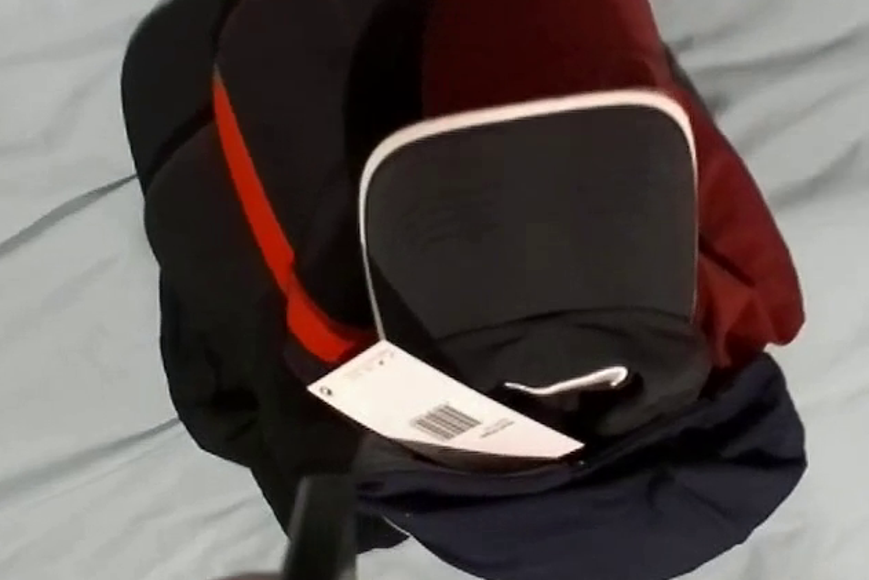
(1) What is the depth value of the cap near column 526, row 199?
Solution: Approx. 35.2 cm.
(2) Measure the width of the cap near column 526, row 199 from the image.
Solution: Approx. 12.0 cm.
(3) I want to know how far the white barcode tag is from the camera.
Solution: Approx. 38.1 cm.
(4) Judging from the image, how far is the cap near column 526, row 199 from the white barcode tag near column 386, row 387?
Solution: Approx. 8.7 cm.
